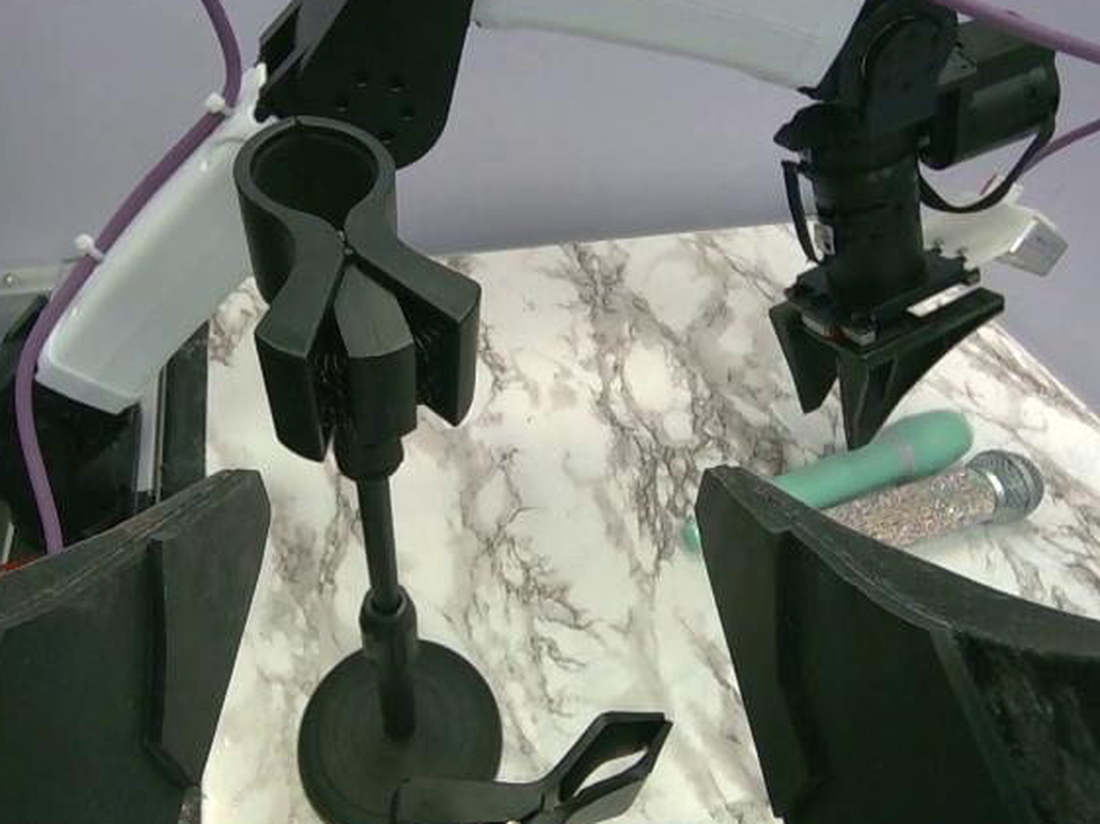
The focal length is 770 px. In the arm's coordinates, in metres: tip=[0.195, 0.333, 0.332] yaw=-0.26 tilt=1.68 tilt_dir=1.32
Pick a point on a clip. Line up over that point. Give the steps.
Clip: at (517, 817)
Spot straight below the gripper: below the image
Offset right in the image ≈ 0.015 m
Offset up in the image ≈ -0.030 m (measured parallel to the ground, though from here the point appears above the landing spot)
Image right, in the arm's axes = (cos(yaw), sin(yaw)) = (cos(-0.26), sin(-0.26)) = (0.966, -0.257)
Image up, in the arm's axes = (-sin(yaw), cos(yaw)) = (0.257, 0.966)
Move = offset right × image right + offset up × image up = 0.015 × (0.966, -0.257) + (-0.030) × (0.257, 0.966) = (0.007, -0.033) m
New position = tip + move = (0.195, 0.333) + (0.007, -0.033) = (0.202, 0.300) m
Distance to move = √(0.007² + (-0.033)²) = 0.034 m
Lined up before moving (within 0.02 m)? 0.034 ≥ 0.02, so no
